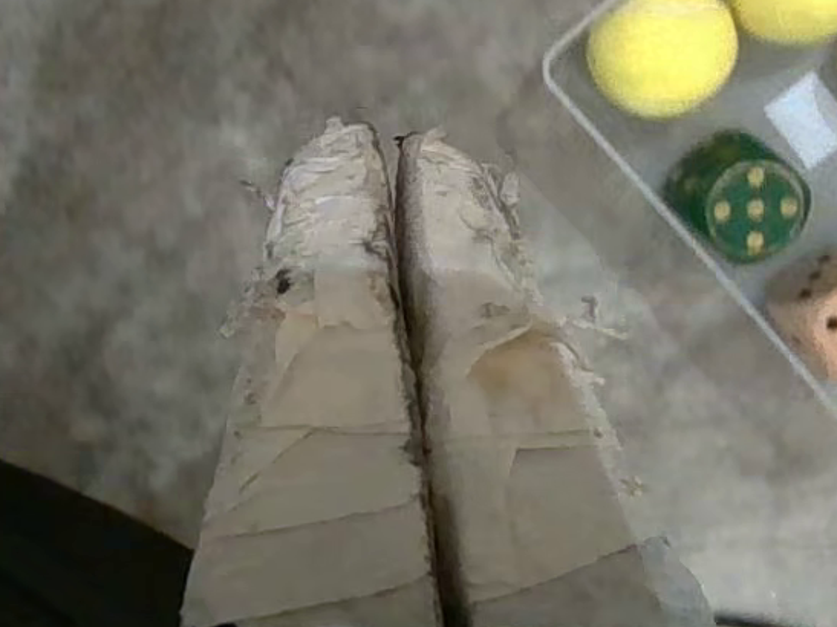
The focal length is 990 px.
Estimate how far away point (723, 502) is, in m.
0.544
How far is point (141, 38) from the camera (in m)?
0.504
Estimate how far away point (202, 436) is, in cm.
55.3
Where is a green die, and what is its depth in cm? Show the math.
Location: (738, 193)
Endpoints: (693, 149), (788, 244)
Size in the image = √((788 - 693)² + (244 - 149)²) = 134 px
Physical size ≈ 6.2 cm
Depth = focal length × physical size / size in the image = 990 × 6.2 / 134 = 45.8 cm
